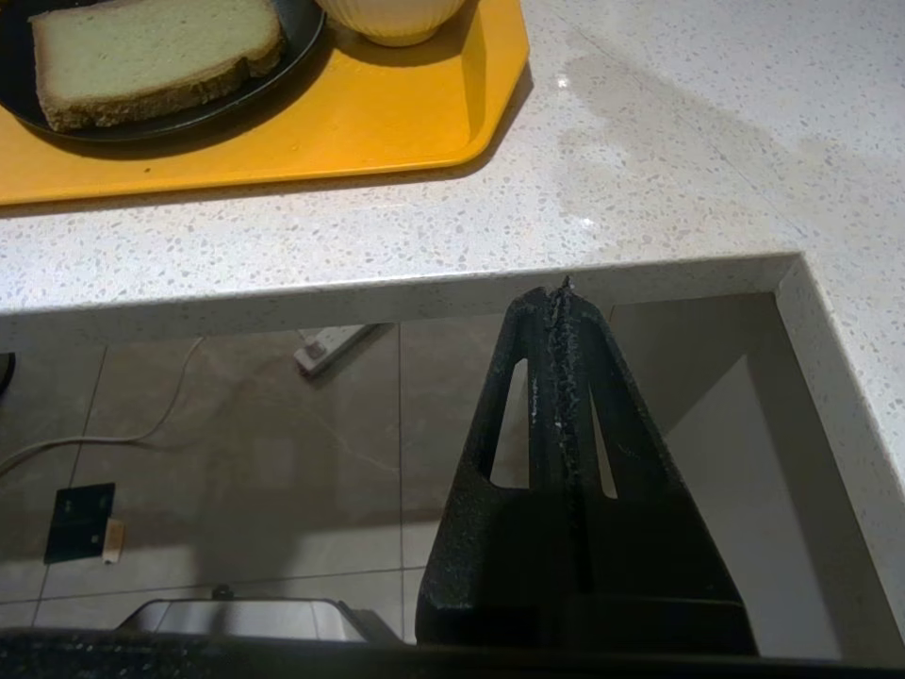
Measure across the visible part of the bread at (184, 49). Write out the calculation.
Real size ≈ 13.4 cm
Endpoints: (36, 76), (281, 32)
Size in the image = sqrt((281 - 36)^2 + (76 - 32)^2) = 249 px
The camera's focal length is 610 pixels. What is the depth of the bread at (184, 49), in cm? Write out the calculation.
Distance = focal length * real size / size in the image = 610 * 13.4 / 249 = 32.8 cm
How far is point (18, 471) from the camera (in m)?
1.160
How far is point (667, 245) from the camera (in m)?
0.322
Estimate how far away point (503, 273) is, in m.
0.314
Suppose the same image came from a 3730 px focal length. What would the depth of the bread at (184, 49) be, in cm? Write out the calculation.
Distance = focal length * real size / size in the image = 3730 * 13.4 / 249 = 200.7 cm
